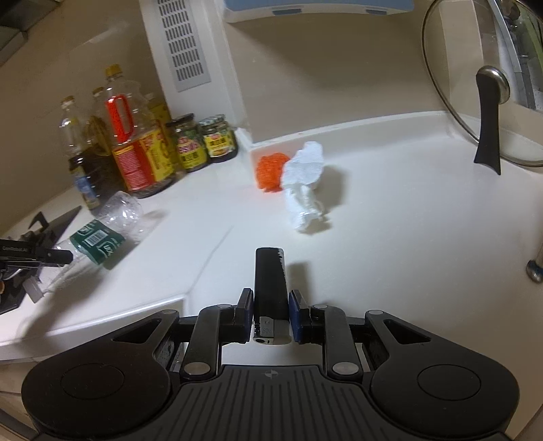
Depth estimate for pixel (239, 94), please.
About 31.9 centimetres.
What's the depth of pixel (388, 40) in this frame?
About 28.9 centimetres.
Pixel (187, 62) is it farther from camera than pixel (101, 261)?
Yep.
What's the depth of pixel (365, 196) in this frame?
About 27.2 centimetres.
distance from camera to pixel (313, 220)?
About 26.0 centimetres.
